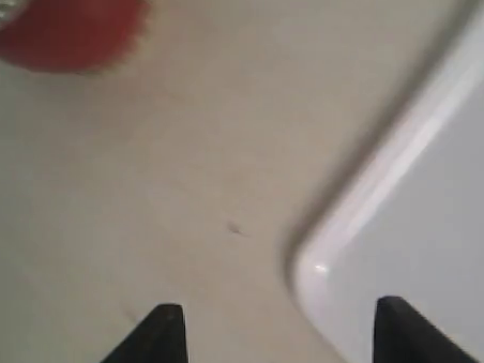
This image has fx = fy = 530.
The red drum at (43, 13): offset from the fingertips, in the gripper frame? left by 0.126 m, up by 0.064 m, forward by 0.214 m
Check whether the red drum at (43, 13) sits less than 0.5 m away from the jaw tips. yes
